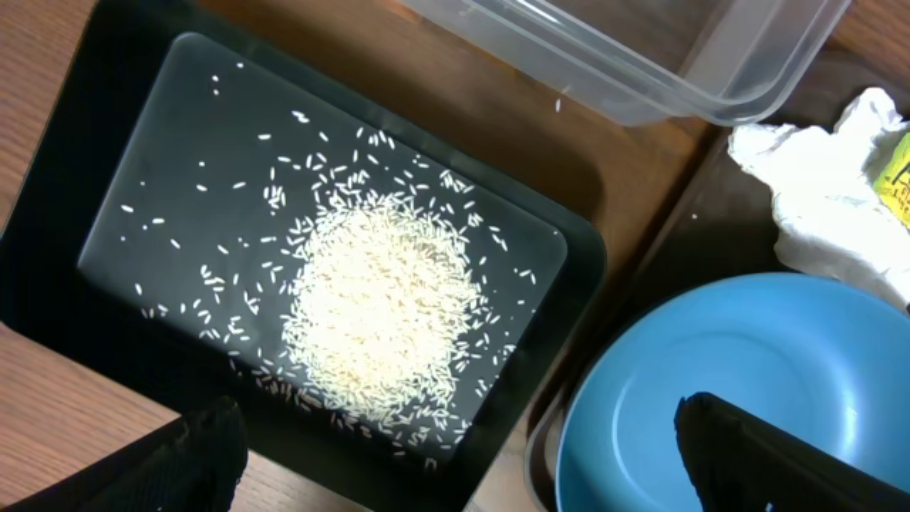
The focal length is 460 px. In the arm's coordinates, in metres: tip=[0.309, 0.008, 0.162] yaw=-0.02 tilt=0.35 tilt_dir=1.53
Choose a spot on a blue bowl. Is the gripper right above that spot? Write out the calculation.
Blue bowl: at (782, 342)
Where the gripper would land: (455, 284)
Offset right in the image ≈ 0.185 m
Offset up in the image ≈ -0.031 m
Image right, in the arm's axes = (cos(yaw), sin(yaw)) = (cos(-0.02), sin(-0.02)) = (1.000, -0.020)
Image up, in the arm's axes = (-sin(yaw), cos(yaw)) = (0.020, 1.000)
Move = offset right × image right + offset up × image up = 0.185 × (1.000, -0.020) + (-0.031) × (0.020, 1.000) = (0.184, -0.035) m
Goal = tip + move = (0.309, 0.008) + (0.184, -0.035) = (0.493, -0.027) m
Distance to move = √(0.184² + (-0.035)²) = 0.187 m
Lined up (within 0.02 m)? 0.187 ≥ 0.02, so no
